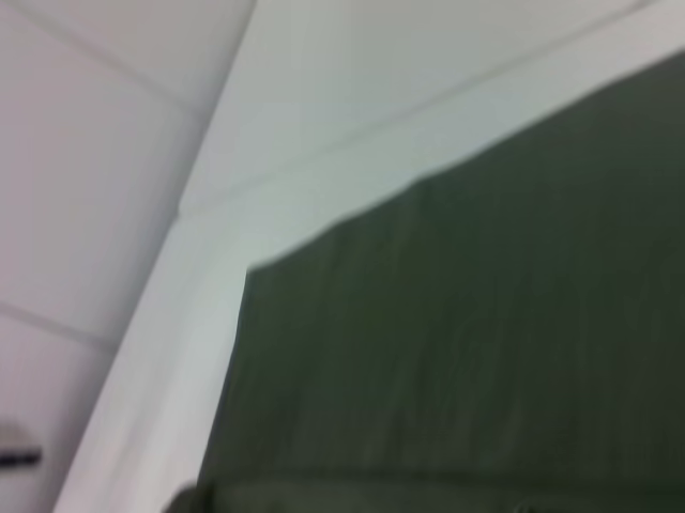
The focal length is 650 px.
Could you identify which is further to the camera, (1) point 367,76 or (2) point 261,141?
(2) point 261,141

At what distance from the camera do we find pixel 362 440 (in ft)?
1.352

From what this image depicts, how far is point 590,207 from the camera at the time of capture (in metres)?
0.347

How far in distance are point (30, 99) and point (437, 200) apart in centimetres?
66.9

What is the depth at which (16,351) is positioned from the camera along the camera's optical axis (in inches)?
33.49

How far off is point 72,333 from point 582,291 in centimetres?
76.1

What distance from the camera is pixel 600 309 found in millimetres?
314

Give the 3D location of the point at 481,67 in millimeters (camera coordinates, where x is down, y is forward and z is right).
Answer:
(-145, 497, 101)

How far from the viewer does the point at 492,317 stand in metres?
0.368

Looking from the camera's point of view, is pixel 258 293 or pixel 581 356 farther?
pixel 258 293

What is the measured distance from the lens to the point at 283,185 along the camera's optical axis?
2.274 feet

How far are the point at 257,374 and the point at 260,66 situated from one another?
553mm

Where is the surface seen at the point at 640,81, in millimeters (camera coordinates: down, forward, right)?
(-98, 363, 162)

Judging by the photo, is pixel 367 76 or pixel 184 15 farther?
pixel 184 15

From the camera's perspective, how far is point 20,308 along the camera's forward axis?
85.8 centimetres

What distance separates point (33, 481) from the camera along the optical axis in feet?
2.795

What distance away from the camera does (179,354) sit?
2.322 feet

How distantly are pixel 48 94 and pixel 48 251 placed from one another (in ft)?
0.712

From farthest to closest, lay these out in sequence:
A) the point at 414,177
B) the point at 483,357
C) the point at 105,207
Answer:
the point at 105,207 > the point at 414,177 > the point at 483,357

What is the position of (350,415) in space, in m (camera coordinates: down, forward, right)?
(0.105, 0.433, 0.001)

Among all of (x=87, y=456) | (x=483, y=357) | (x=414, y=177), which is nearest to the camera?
(x=483, y=357)

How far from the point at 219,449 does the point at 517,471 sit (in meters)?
0.297

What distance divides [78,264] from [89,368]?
0.145m
